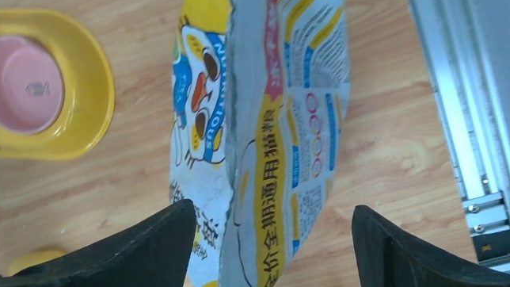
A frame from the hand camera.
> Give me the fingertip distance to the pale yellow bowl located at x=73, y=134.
around 437 millimetres
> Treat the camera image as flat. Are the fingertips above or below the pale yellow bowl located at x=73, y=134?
below
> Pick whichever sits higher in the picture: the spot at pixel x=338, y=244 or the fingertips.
the fingertips
